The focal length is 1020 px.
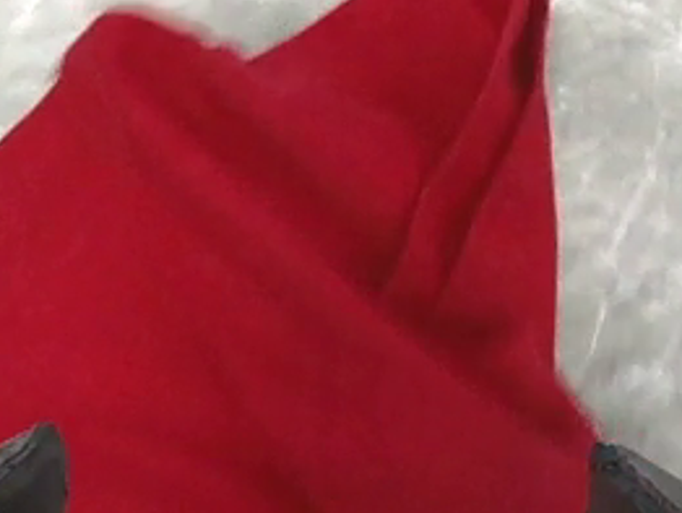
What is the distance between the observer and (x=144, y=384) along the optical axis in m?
0.26

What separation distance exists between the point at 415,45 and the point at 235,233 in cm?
7.0

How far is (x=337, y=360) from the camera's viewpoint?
0.26 meters

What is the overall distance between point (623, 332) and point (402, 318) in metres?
0.07

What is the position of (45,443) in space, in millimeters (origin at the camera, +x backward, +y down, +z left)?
(-141, 26, 41)

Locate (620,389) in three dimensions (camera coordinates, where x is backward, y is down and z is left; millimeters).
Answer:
(-279, 37, -78)

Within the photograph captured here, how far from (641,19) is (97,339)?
17.1cm

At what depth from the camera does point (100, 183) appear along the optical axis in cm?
26.3

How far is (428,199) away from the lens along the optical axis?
0.860ft

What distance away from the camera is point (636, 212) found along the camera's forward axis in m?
0.28

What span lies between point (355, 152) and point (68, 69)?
0.07m

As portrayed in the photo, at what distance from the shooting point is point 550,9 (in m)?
0.28

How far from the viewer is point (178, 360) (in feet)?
0.87

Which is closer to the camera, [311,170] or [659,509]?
[659,509]

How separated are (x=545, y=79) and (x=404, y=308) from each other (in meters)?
0.07

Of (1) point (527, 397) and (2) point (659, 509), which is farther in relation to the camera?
(1) point (527, 397)

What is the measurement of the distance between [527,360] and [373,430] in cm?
4.4

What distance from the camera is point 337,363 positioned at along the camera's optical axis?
0.26 meters

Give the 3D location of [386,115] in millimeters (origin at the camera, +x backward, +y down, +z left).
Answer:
(-271, -36, -12)

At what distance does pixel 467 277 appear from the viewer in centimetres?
26.6

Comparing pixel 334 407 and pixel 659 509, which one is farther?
pixel 334 407
